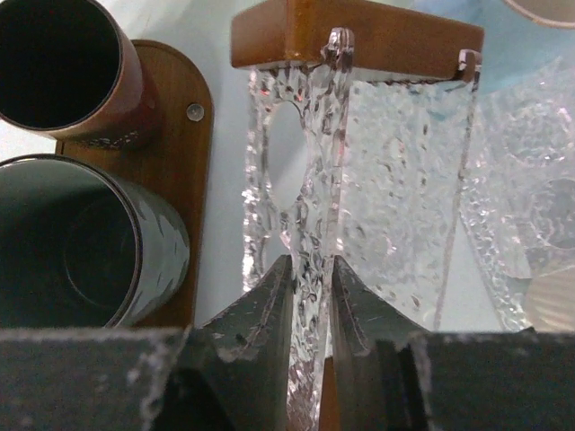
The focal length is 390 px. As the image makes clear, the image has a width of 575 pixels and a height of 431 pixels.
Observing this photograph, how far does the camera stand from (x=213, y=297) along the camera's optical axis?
0.279 m

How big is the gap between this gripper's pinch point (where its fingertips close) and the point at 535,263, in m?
0.128

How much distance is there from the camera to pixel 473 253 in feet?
0.896

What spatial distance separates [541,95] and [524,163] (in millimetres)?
38

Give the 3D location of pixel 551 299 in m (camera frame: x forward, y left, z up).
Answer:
(0.227, -0.163, -0.052)

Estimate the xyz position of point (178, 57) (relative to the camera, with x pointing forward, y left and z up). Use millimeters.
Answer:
(264, 73, 106)

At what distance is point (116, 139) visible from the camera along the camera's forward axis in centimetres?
21.2

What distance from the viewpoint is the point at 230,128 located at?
0.287 meters

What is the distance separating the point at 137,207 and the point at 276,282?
0.092 m

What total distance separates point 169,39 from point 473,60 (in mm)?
239

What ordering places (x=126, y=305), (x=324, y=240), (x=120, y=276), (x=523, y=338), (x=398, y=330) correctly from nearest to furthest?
(x=523, y=338) < (x=398, y=330) < (x=324, y=240) < (x=126, y=305) < (x=120, y=276)

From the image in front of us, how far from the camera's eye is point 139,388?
33mm

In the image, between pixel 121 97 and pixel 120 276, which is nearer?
pixel 121 97

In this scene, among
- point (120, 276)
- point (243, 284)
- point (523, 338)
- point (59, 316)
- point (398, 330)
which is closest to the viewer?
point (523, 338)

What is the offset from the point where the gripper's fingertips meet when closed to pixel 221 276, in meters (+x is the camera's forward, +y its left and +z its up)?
(0.131, 0.056, -0.026)

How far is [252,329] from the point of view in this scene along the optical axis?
0.078 m

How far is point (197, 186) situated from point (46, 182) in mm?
86

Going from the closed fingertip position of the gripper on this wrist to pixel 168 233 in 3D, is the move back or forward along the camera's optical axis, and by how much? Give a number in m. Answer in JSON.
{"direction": "forward", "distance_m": 0.057}

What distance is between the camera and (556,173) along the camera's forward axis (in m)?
0.195

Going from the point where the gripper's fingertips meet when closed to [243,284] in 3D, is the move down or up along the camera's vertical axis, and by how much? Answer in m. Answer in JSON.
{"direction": "down", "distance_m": 0.031}

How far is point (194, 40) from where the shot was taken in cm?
29.4

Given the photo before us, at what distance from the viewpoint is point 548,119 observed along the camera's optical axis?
0.197 meters

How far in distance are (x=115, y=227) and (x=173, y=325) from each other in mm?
74

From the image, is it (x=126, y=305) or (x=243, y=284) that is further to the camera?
(x=243, y=284)

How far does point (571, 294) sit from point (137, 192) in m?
0.241

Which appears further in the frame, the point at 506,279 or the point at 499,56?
the point at 506,279

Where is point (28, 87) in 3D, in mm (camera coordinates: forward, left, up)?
(199, 129, 64)
